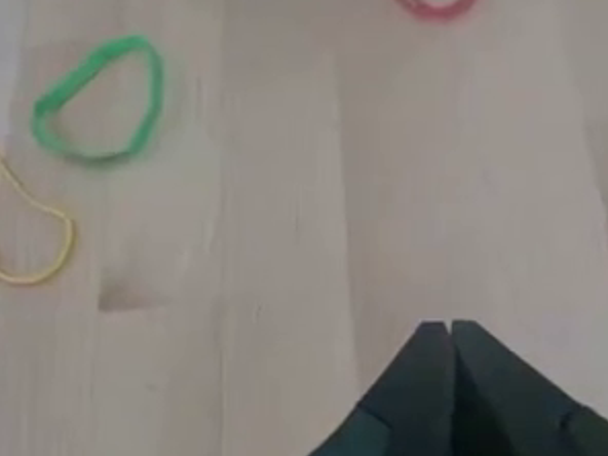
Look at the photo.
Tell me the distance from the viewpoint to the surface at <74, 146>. Roughly 28.7 centimeters
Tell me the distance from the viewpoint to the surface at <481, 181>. Roughly 24.3 centimeters
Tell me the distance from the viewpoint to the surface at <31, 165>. Roughly 28.7 centimeters
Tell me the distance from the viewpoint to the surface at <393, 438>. Roughly 6.7 centimeters
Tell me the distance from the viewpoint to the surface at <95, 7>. Roughly 31.9 centimeters
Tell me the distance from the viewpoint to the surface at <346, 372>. Roughly 22.4 centimeters
